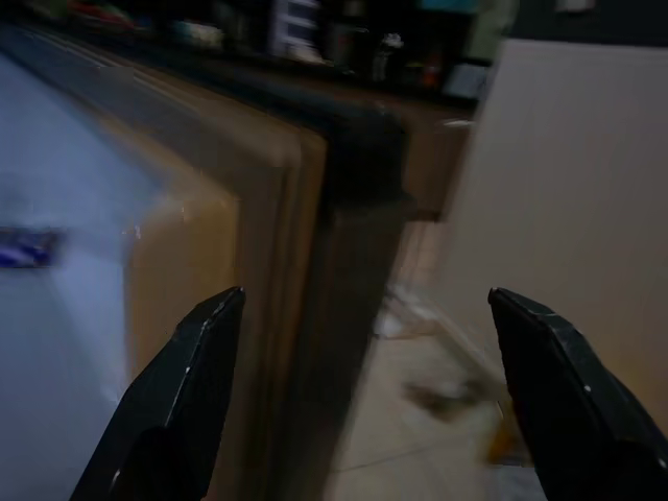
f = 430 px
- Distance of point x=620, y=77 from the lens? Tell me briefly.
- The camera is separated from point x=620, y=77 by 0.836 meters.
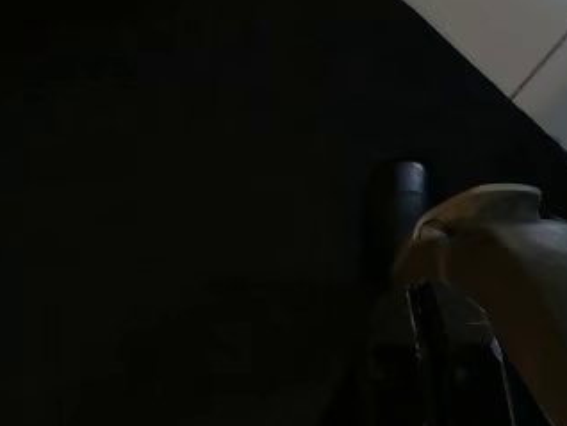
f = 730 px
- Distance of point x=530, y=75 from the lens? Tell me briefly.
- The camera is separated from point x=530, y=75 by 0.612 meters.
